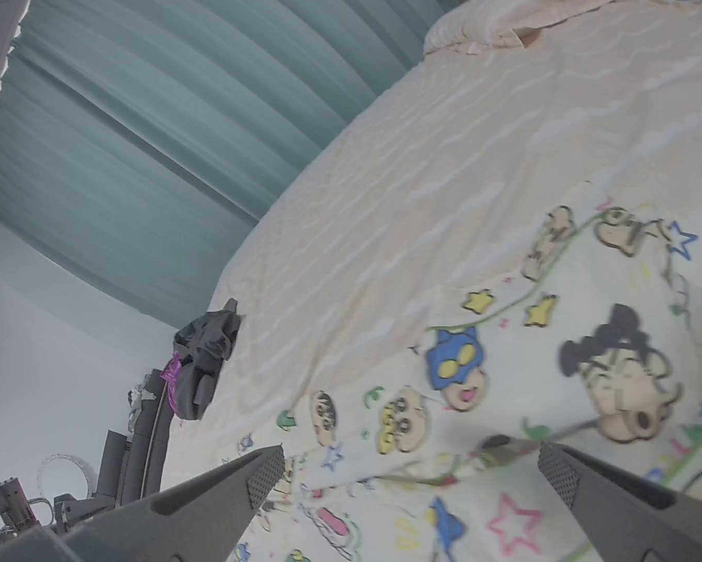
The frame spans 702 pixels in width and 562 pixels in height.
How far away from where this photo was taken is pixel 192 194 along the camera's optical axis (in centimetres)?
163.0

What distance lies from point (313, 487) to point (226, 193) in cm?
178.8

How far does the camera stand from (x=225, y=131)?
138.5 cm

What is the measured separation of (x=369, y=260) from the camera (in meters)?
0.327

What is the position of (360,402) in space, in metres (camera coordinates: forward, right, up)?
(0.200, 0.006, -0.095)

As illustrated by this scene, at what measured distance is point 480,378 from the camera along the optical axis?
0.128 meters

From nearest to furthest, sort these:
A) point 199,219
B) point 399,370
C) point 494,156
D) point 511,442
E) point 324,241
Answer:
point 511,442 → point 399,370 → point 494,156 → point 324,241 → point 199,219

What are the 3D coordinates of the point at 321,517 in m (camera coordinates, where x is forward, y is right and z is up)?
(0.161, -0.031, -0.177)

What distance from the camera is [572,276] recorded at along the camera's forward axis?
0.353ft

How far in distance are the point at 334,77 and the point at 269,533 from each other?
63.97 inches

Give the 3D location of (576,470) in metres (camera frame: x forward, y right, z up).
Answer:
(0.047, 0.062, -0.053)

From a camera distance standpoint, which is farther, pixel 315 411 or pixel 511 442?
pixel 315 411

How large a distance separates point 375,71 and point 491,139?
128.2 centimetres

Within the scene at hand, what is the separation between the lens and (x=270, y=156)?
4.916ft

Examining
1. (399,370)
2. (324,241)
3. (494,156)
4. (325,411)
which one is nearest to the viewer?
(399,370)

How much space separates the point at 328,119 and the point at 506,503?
1.613 meters

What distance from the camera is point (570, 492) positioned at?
0.047m

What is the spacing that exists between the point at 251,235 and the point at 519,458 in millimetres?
1464

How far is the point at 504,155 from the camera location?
237 millimetres

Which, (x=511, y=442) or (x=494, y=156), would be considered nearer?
(x=511, y=442)

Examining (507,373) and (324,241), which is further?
(324,241)

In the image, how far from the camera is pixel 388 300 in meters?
0.262

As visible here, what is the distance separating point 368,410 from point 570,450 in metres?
0.153
